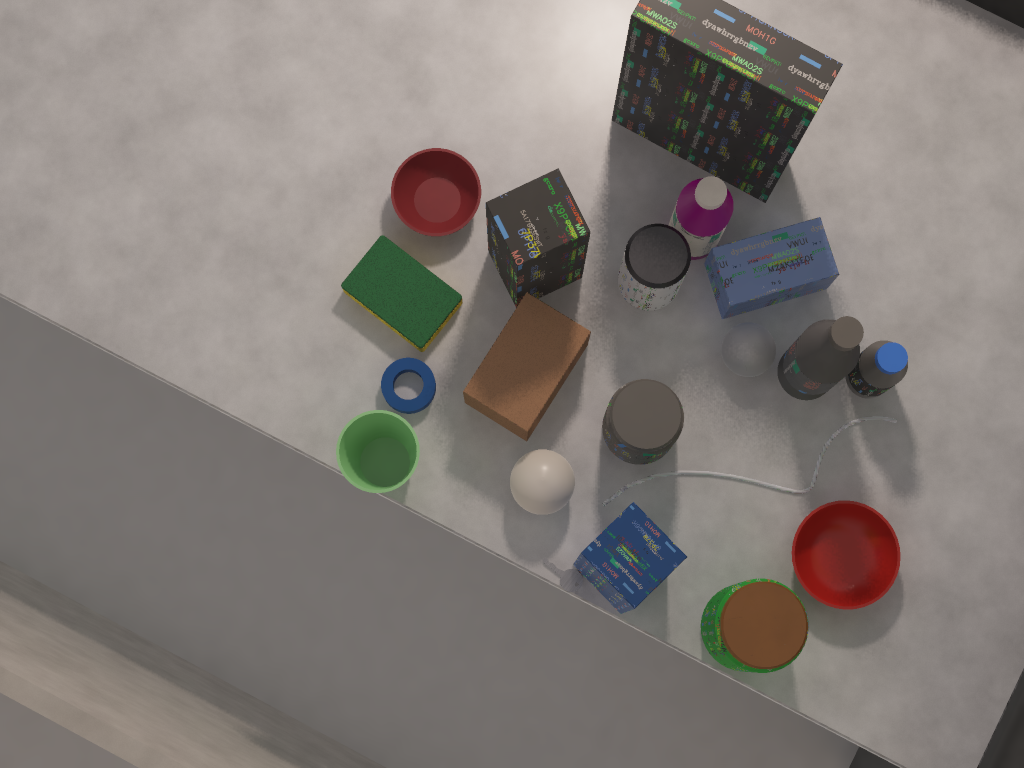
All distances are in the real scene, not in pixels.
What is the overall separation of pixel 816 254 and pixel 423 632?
3.033 feet

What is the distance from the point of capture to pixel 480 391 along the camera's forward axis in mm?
1750

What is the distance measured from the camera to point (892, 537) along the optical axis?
1.777m

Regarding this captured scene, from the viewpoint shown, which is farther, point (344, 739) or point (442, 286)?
point (344, 739)

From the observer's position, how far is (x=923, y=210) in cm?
186.1

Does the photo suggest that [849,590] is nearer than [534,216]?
No

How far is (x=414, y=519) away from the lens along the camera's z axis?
8.082 feet

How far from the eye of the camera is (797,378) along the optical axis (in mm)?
1750

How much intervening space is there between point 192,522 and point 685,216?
3.378 feet

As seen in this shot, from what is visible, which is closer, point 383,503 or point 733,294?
point 733,294

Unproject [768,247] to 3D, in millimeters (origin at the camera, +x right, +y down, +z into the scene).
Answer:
(262, -139, 1781)

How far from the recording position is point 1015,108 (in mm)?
1878

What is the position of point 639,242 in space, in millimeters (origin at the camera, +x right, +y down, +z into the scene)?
(127, -141, 1731)

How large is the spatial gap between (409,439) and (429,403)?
73 millimetres

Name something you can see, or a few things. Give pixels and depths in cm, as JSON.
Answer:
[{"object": "box", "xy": [526, 366], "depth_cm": 175.4}]

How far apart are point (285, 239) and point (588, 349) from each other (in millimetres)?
343

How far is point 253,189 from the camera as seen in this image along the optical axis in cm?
186.5

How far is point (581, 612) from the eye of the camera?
2.443 m
